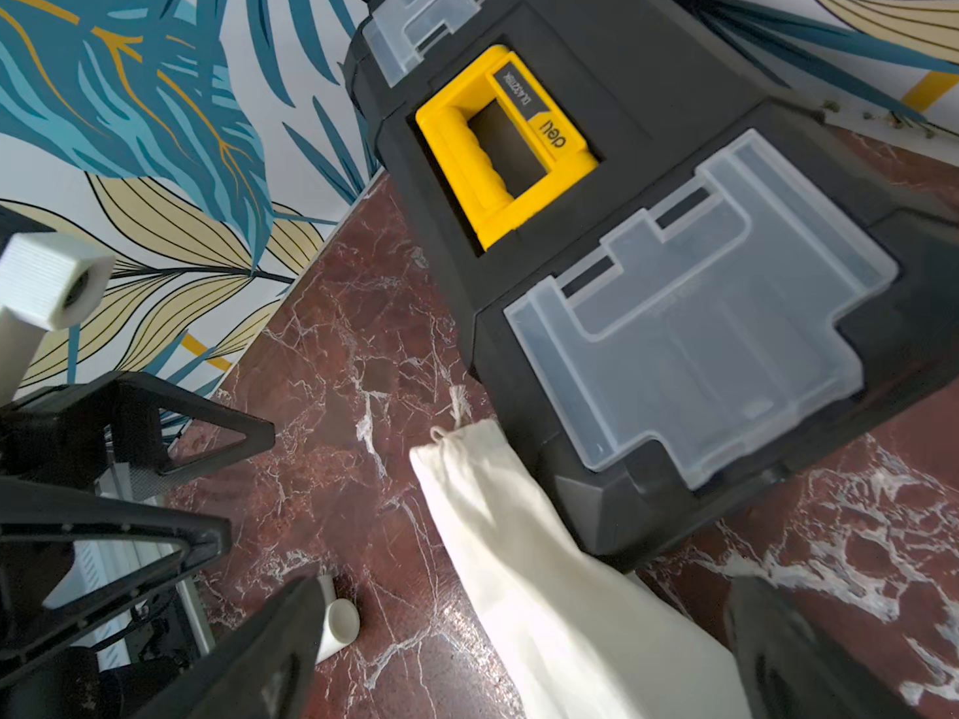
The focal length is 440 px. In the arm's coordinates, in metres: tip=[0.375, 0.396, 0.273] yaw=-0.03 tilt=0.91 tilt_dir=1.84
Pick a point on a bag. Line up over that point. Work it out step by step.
Bag: at (559, 608)
Spot straight below the gripper: (608, 573)
Error right in the picture ~ -0.016 m
Error up in the picture ~ -0.010 m
Picture right, in the arm's axes = (cos(yaw), sin(yaw)) = (cos(-0.03), sin(-0.03)) = (1.000, -0.030)
Picture up, in the arm's axes = (-sin(yaw), cos(yaw)) = (0.030, 1.000)
Move = error right * picture right + error up * picture up = -0.016 * (1.000, -0.030) + (-0.010) * (0.030, 1.000) = (-0.016, -0.010) m
New position = tip + move = (0.375, 0.396) + (-0.016, -0.010) = (0.359, 0.386) m
Distance to move = sqrt((-0.016)**2 + (-0.010)**2) = 0.019 m
Lined up to begin with (within 0.02 m)? 0.019 < 0.02, so yes
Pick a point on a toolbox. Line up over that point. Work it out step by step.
Toolbox: at (654, 133)
Spot straight below the gripper: (608, 573)
Error right in the picture ~ 0.038 m
Error up in the picture ~ 0.176 m
Picture right, in the arm's axes = (cos(yaw), sin(yaw)) = (cos(-0.03), sin(-0.03)) = (1.000, -0.030)
Picture up, in the arm's axes = (-sin(yaw), cos(yaw)) = (0.030, 1.000)
Move = error right * picture right + error up * picture up = 0.038 * (1.000, -0.030) + 0.176 * (0.030, 1.000) = (0.043, 0.175) m
New position = tip + move = (0.375, 0.396) + (0.043, 0.175) = (0.418, 0.571) m
Distance to move = sqrt(0.043**2 + 0.175**2) = 0.180 m
Lined up to begin with (within 0.02 m)? 0.180 >= 0.02, so no
